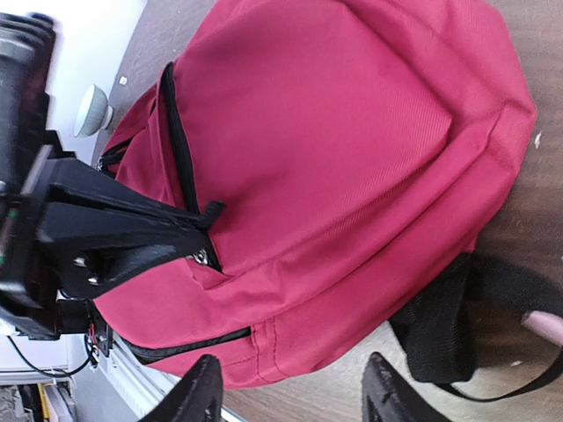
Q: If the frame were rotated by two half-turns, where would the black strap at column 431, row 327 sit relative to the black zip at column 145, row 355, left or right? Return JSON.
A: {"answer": "right"}
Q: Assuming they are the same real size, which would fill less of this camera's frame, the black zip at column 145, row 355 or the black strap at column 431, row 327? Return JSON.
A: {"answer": "the black zip"}
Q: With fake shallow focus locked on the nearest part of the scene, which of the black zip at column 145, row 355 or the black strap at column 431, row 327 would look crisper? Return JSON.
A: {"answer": "the black strap"}
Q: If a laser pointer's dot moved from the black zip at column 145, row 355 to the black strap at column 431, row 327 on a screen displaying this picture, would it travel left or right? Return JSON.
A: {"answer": "right"}
